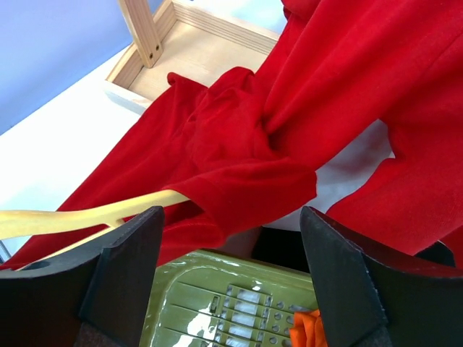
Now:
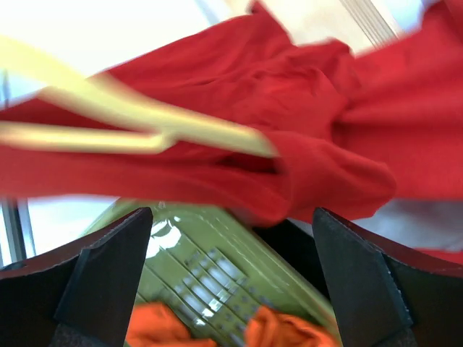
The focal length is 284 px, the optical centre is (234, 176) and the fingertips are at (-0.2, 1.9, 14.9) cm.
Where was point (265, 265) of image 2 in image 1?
[277, 278]
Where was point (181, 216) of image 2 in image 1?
[187, 274]
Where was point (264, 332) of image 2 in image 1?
[305, 335]
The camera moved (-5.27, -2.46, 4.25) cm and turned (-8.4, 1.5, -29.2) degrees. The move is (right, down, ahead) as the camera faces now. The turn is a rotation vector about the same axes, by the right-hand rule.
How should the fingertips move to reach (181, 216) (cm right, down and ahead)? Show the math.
In image 1: (187, 274)
Lens distortion: small
With the camera's turn undone = (187, 274) rotated by (8.4, -1.5, 29.2) degrees = (151, 196)
Disparity in x = 151 - 181 = -30 px
Pixels from centre = 151 - 234 = -83 px
Depth = (focal length * move right - pixels from centre * move ahead) / disparity = (284 * (-5.27) - (-83) * 4.25) / (-30) = (-1496.68 - (-352.75)) / (-30) = -1143.93 / (-30) = 38.1 cm
Right of the camera = (x - centre x) * depth / focal length = (181 - 234) * 38.1 / 284 = -7.1 cm
Down from the camera = (y - centre y) * depth / focal length = (216 - 176) * 38.1 / 284 = 5.4 cm
From the fingertips = (right, down, depth) - fingertips = (-7.1, 5.4, 38.1) - (-0.2, 1.9, 14.9) = (-6.9, 3.5, 23.2) cm
Between the fingers? no
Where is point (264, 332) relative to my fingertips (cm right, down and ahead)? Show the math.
In image 1: (305, 335)
Lens distortion: small
With the camera's turn undone = (305, 335) rotated by (8.4, -1.5, 29.2) degrees = (223, 296)
Disparity in x = 223 - 264 = -41 px
Pixels from centre = 223 - 234 = -11 px
Depth = (focal length * move right - pixels from centre * move ahead) / disparity = (284 * (-5.27) - (-11) * 4.25) / (-41) = (-1496.68 - (-46.75)) / (-41) = -1449.93 / (-41) = 35.4 cm
Right of the camera ~ 3.8 cm
Down from the camera ~ 19.6 cm
From the fingertips = (right, down, depth) - fingertips = (3.8, 19.6, 35.4) - (-0.2, 1.9, 14.9) = (4.0, 17.7, 20.5) cm
Between the fingers? no
